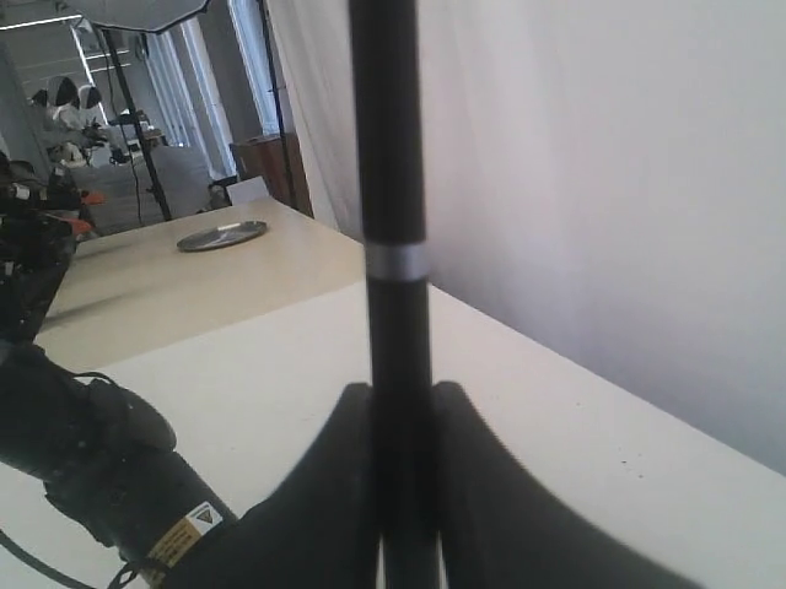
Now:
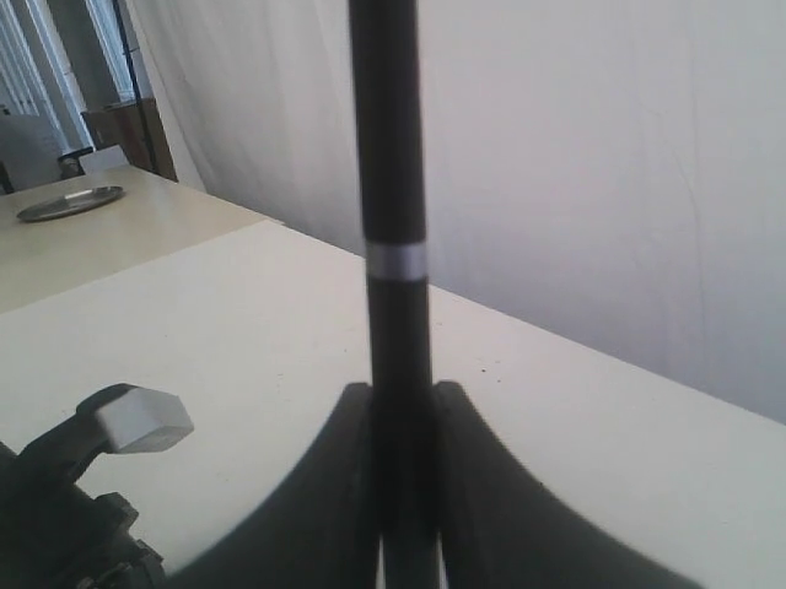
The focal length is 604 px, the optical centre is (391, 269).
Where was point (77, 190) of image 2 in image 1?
[227, 222]
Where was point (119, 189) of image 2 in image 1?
[263, 225]
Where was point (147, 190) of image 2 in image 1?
[287, 227]
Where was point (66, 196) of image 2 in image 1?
[219, 228]
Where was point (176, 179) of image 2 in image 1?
[312, 216]
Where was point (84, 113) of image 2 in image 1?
[231, 145]
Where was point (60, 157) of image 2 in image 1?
[210, 185]
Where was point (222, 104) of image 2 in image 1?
hidden
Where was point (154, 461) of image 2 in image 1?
hidden
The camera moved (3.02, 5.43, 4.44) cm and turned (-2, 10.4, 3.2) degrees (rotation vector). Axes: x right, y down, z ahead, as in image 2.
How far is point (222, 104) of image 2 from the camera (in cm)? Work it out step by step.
Same point in image 1: hidden, so can't triangulate
Estimated depth ≈ 143.6 cm
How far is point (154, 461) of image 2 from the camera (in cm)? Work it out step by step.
Same point in image 1: hidden, so can't triangulate
Estimated depth ≈ 47.5 cm
